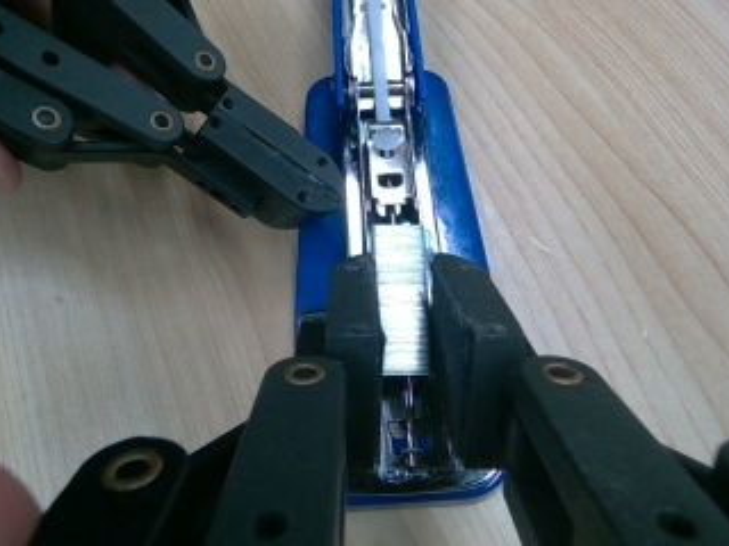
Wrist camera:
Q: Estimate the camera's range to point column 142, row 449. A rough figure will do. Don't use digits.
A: Six centimetres.
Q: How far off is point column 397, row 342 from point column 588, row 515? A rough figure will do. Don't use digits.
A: Five centimetres.
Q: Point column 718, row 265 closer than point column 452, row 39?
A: Yes.
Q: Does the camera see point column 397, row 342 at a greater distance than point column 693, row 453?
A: No.
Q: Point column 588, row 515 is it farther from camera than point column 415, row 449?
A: No.
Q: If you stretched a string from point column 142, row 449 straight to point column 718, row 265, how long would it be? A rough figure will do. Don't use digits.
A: Sixteen centimetres.
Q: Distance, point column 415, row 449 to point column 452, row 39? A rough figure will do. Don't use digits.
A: Fifteen centimetres.
